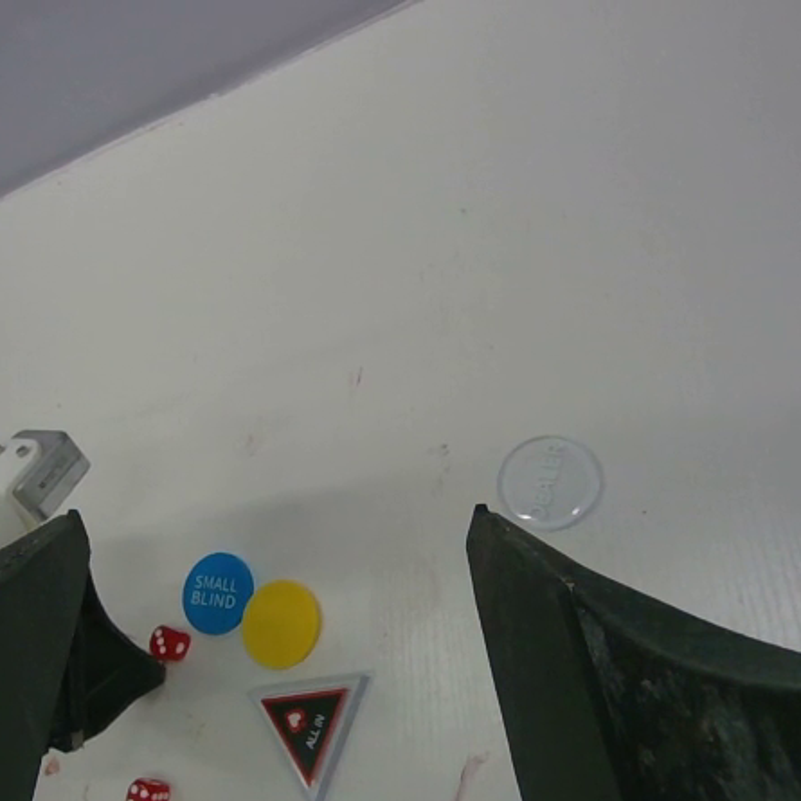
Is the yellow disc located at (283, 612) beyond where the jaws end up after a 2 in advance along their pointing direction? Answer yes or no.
yes
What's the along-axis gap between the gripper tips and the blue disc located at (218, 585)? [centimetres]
13.0 cm
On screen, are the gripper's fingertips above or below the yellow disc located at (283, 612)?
above
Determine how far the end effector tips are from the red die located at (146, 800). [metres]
0.323 m
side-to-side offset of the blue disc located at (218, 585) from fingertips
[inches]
left by 1.8 in
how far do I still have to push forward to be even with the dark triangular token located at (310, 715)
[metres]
0.046 m
